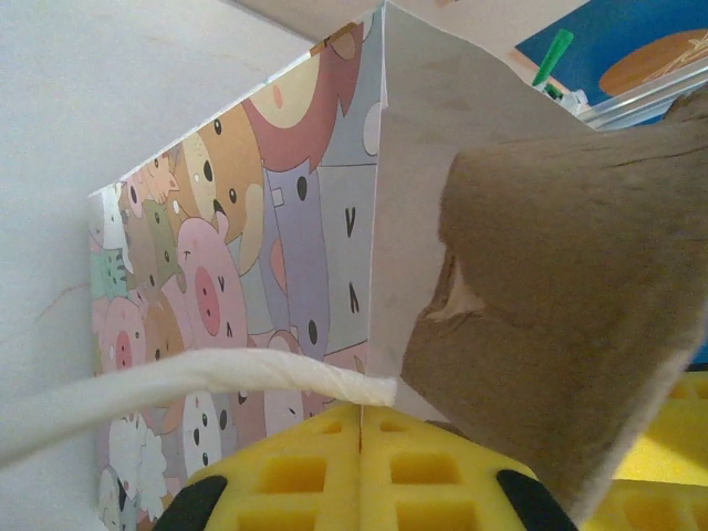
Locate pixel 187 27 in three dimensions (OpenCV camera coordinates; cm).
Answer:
(-15.5, -22.1, 40.0)

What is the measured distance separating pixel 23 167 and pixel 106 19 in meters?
0.15

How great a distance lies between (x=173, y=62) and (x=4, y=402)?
0.966 feet

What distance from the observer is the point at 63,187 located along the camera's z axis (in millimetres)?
309

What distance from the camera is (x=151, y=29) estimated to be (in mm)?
376

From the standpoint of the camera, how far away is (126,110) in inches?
13.74

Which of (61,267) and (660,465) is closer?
(660,465)

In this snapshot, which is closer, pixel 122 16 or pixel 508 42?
pixel 122 16

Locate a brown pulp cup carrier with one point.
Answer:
(553, 299)

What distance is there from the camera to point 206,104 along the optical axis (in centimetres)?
39.7

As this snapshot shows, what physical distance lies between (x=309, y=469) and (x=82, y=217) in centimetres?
31.6

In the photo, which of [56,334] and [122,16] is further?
[122,16]

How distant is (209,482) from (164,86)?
39.0cm

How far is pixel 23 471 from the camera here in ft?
0.86

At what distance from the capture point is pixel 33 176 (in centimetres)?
29.8

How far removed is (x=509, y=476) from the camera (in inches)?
2.42

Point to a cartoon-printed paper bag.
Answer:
(245, 277)

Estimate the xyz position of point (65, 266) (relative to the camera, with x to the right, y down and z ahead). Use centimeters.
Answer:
(-20.1, 0.1, 30.0)

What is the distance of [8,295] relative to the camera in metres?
0.28
